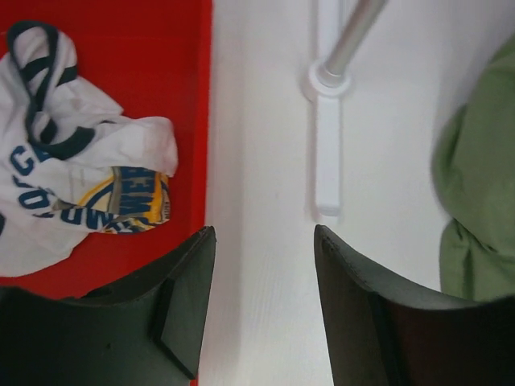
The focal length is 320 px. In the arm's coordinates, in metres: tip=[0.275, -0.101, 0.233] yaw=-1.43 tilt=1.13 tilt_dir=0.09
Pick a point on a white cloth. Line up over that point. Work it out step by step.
White cloth: pixel (76, 158)
Where the gripper would land: (246, 258)
Gap right in the image ≈ -0.164 m
Gap up in the image ≈ 0.085 m
Image right, in the arm's axes = (cos(yaw), sin(yaw)) = (cos(-1.43), sin(-1.43)) = (0.140, -0.990)
Image up, in the arm's axes = (-sin(yaw), cos(yaw)) = (0.990, 0.140)
Move = gap right · image right + gap up · image up = -0.164 · (0.140, -0.990) + 0.085 · (0.990, 0.140) = (0.061, 0.174) m
Goal = tip + move = (0.275, -0.101) + (0.061, 0.174) = (0.336, 0.073) m
Length of the move = √(0.061² + 0.174²) = 0.184 m
Lined up before moving (within 0.02 m)? 0.184 ≥ 0.02, so no
